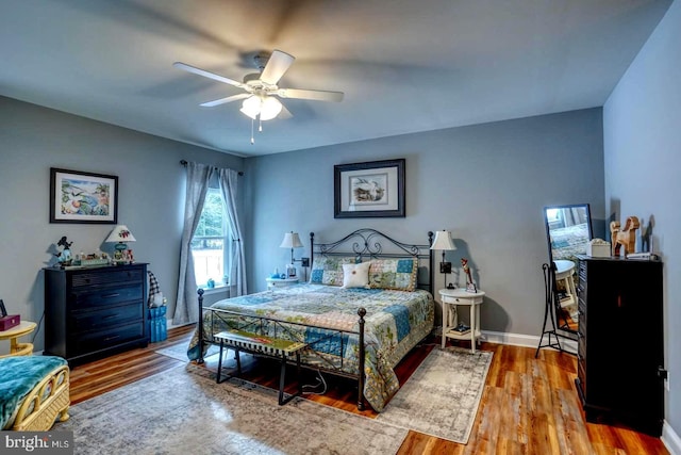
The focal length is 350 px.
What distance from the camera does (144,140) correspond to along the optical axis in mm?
4730

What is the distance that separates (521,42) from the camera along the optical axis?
8.19 feet

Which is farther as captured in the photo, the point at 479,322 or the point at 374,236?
the point at 374,236

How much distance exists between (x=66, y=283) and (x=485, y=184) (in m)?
4.87

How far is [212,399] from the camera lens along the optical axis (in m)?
2.91

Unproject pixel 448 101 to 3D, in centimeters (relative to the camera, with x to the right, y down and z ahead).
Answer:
(114, -133, 365)

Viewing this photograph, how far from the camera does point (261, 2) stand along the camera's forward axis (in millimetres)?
2043

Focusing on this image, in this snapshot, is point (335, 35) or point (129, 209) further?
point (129, 209)

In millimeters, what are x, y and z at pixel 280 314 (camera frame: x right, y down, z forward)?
(-567, 824, 3266)

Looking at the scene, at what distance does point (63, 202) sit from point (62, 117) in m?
0.96

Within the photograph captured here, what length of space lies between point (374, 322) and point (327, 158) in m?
3.25

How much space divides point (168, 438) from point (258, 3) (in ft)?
9.41

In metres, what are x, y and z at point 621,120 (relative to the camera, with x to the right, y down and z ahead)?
(2.59, -0.98, 3.18)

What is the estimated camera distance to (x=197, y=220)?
17.4ft

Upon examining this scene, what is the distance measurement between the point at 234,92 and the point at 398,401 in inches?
127

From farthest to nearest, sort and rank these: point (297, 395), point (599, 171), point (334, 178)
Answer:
point (334, 178) > point (599, 171) > point (297, 395)

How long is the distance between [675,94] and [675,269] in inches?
42.8

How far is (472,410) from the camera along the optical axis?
8.89 ft

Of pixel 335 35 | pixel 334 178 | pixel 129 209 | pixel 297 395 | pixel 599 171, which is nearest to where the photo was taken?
pixel 335 35

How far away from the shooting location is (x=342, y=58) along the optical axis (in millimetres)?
2719

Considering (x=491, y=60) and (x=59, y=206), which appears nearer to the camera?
(x=491, y=60)

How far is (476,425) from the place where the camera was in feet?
8.25

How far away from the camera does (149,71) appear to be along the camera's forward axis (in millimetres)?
2934
